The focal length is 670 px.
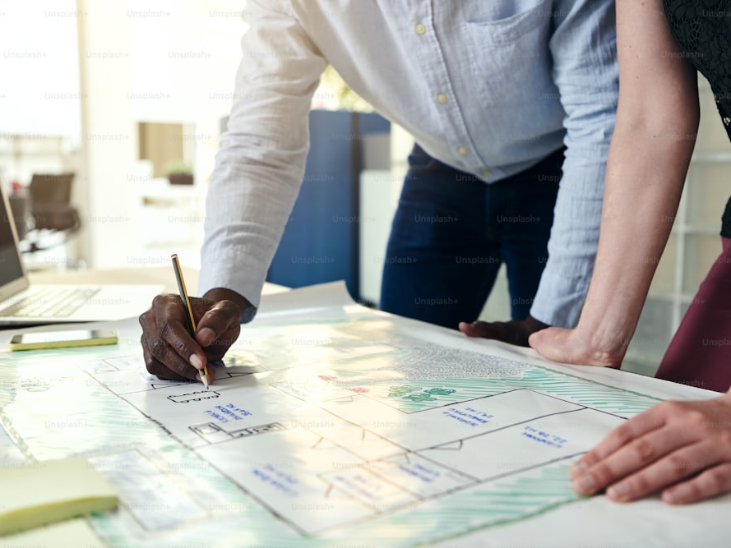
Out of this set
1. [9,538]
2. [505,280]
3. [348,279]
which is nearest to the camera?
[9,538]

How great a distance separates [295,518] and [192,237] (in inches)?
288

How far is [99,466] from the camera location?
504mm

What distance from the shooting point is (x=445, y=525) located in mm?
422

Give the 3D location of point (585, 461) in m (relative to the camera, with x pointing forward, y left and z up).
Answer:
(0.50, -0.16, -0.14)

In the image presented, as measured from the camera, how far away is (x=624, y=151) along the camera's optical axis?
2.79 feet

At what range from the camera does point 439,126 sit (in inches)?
45.0

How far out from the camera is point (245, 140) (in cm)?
106

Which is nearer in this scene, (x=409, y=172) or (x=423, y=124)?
(x=423, y=124)

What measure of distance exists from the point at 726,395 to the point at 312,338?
55 cm

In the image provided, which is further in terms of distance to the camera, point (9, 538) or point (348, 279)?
point (348, 279)

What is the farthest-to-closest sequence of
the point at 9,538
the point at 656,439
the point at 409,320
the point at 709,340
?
the point at 409,320
the point at 709,340
the point at 656,439
the point at 9,538

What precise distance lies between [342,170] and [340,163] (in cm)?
3

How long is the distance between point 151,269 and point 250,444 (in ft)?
4.02

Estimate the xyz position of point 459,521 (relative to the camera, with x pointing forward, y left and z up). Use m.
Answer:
(0.43, -0.06, -0.16)

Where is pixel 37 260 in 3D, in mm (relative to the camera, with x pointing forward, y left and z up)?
(5630, 2779, 118)

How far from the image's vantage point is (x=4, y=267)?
130 centimetres

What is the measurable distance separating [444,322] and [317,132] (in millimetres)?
1946

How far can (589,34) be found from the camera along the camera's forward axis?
0.93 m

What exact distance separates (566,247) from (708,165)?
132 centimetres

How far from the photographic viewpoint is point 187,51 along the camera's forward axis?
6803 mm

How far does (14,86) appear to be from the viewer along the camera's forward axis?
5.27 m

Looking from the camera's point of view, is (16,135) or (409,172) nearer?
(409,172)
